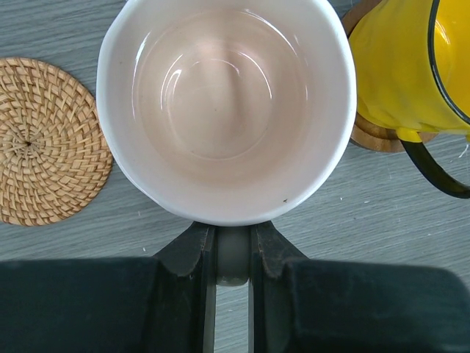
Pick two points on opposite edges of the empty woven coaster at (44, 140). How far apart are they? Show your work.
Real span: about 10.0 cm
Edges: (56, 67), (56, 221)
Apparent span = 221 - 67 = 154 px
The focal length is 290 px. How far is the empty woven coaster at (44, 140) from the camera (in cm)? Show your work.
Distance = focal length * real span / apparent span = 290 * 10.0 / 154 = 18.8 cm
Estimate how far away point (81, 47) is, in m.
0.182
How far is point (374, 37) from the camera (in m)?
0.149
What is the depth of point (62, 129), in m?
0.184
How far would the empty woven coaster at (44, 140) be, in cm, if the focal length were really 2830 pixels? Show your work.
Distance = focal length * real span / apparent span = 2830 * 10.0 / 154 = 183.8 cm
